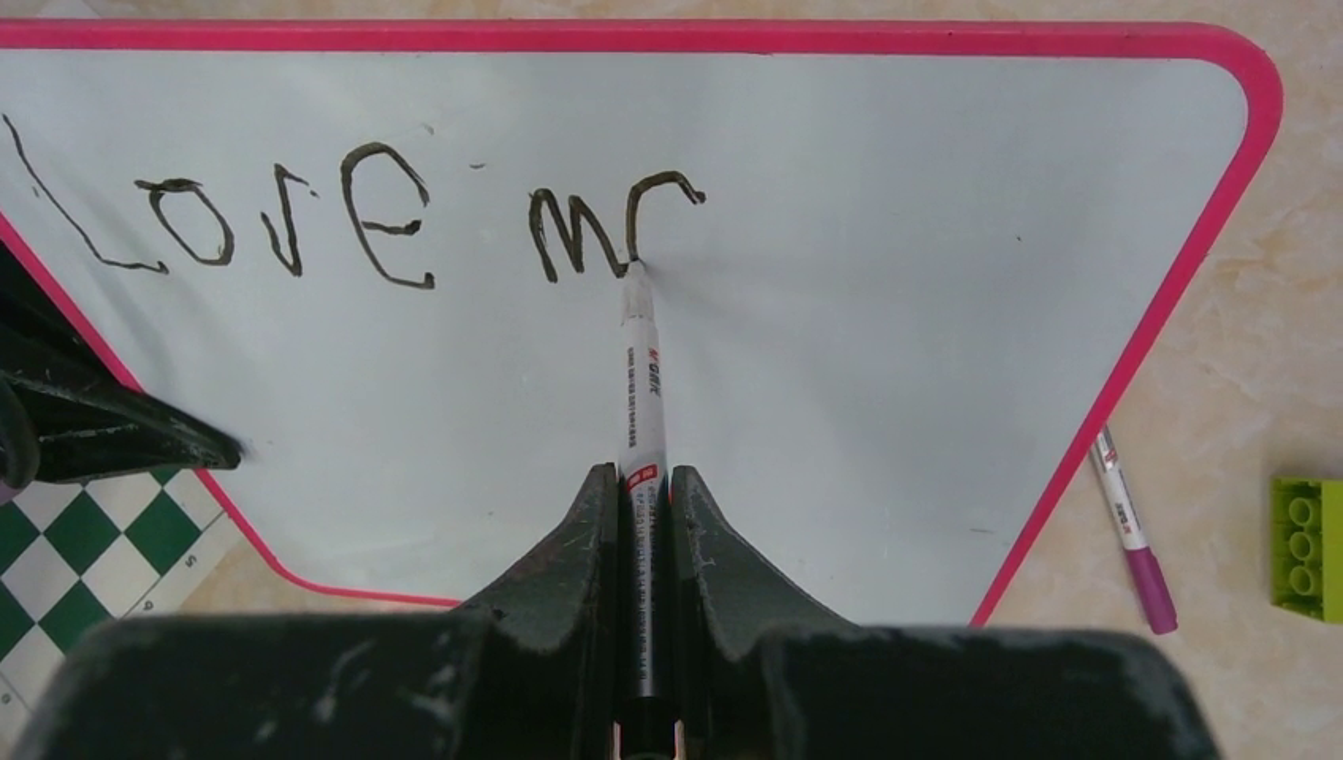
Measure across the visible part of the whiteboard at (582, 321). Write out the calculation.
Real size ≈ 34.9 cm
Endpoints: (75, 319), (1158, 325)
Apparent size = √((1158 − 75)² + (325 − 319)²) = 1083 px
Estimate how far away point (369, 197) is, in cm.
19.1
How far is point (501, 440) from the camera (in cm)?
26.0
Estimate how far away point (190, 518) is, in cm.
39.5
